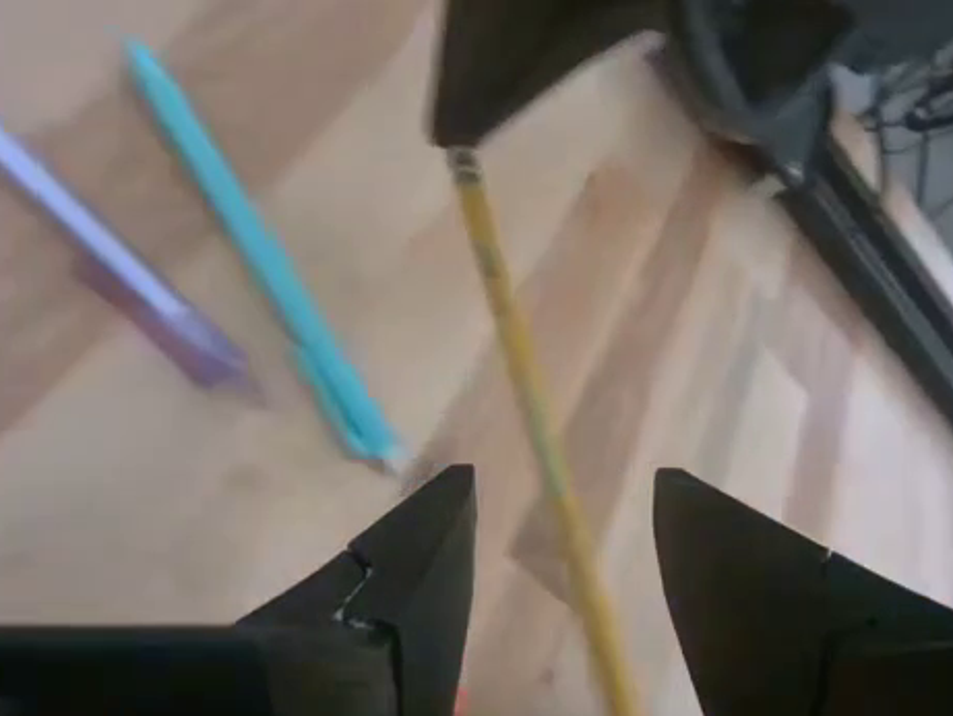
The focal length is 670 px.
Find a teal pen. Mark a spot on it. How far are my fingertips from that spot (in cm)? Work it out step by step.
Where the fingertips would meet: pixel (567, 489), depth ≈ 10.9 cm
Teal pen: pixel (346, 402), depth ≈ 19.4 cm
Ahead = object depth − fingertip depth = 19.4 − 10.9 = 8.5 cm
Right of the fingertips ≈ -5.6 cm
Down from the fingertips ≈ -1.1 cm
Total distance = √(ahead² + right² + down²) = √(8.5² + (-5.6)² + (-1.1)²) = 10.2 cm
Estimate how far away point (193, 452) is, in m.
0.17
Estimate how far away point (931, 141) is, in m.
3.26
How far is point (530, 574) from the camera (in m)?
0.22
